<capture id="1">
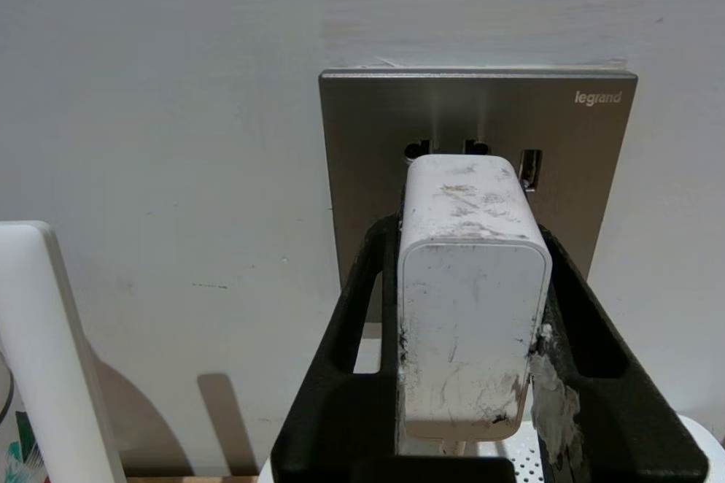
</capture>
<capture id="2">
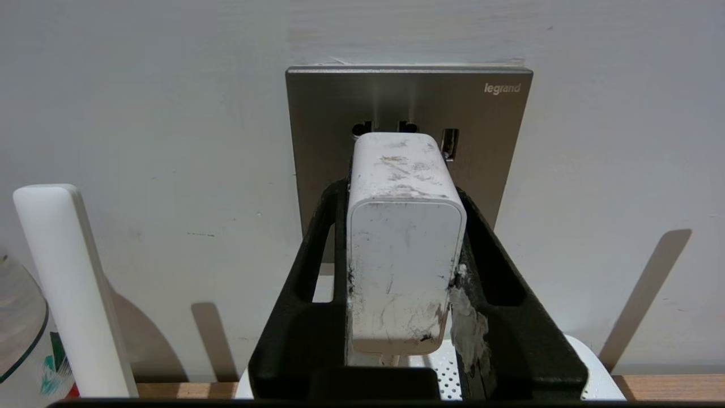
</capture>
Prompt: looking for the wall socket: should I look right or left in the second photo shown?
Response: right

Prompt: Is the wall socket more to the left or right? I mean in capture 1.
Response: right

